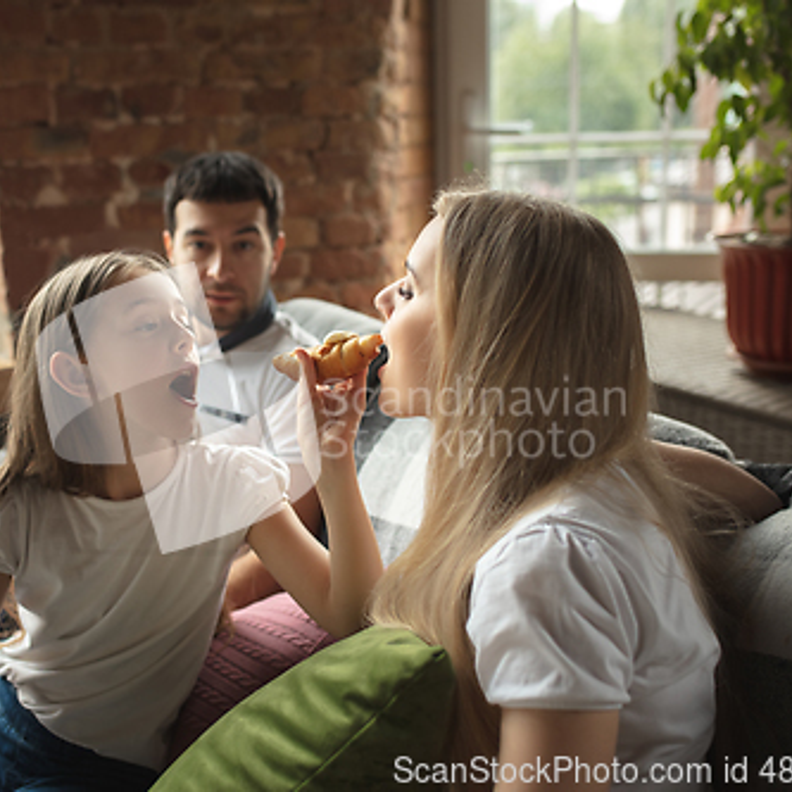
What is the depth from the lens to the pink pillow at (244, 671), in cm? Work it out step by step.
Edge pixels: (168, 763), (333, 639)
Real size across the view ≈ 24.3 cm
Apparent size = √((333 - 168)² + (763 - 639)²) = 206 px
Focal length ≈ 930 px
Distance from the camera = focal length · real size / apparent size = 930 · 24.3 / 206 = 109.7 cm
